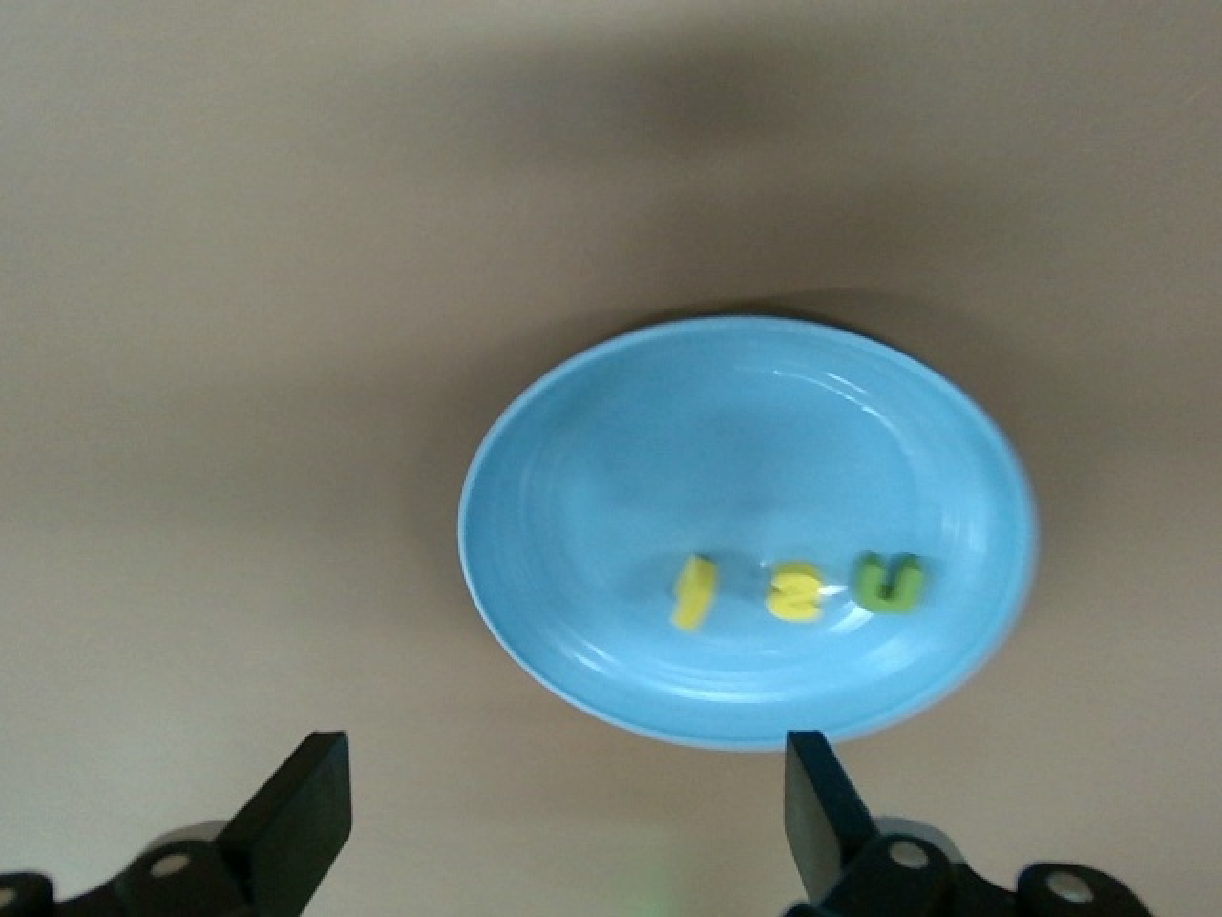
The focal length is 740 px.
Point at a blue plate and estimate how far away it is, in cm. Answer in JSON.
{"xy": [749, 444], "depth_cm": 25.4}
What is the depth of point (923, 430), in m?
0.239
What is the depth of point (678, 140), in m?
0.208
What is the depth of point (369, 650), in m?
0.341
